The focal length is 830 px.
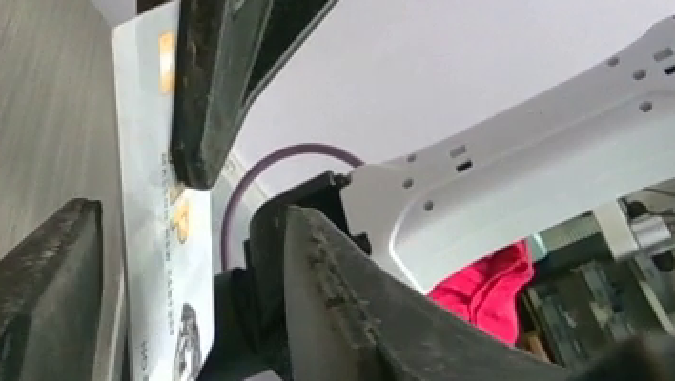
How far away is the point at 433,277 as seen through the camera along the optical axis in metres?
0.447

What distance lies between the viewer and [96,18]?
2.057ft

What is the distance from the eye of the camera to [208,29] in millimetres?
155

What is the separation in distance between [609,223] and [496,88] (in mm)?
284

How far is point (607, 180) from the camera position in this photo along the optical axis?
0.416 metres

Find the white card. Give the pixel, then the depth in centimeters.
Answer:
(145, 105), 14.0 centimeters

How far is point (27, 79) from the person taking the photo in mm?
482

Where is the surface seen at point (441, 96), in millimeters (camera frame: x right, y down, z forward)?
(93, -88, 781)

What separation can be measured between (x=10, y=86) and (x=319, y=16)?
12.51 inches

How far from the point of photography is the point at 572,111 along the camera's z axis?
1.380 ft

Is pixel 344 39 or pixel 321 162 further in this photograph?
pixel 321 162

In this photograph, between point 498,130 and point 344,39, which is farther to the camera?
point 344,39

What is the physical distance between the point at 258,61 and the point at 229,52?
28 mm

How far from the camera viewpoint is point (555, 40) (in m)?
0.750

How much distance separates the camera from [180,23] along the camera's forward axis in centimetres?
15.4

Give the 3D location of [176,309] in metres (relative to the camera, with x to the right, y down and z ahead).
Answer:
(-0.033, 0.024, 0.166)

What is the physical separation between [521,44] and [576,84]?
0.329 meters

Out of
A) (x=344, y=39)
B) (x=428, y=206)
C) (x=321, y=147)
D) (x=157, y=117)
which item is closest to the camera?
(x=157, y=117)
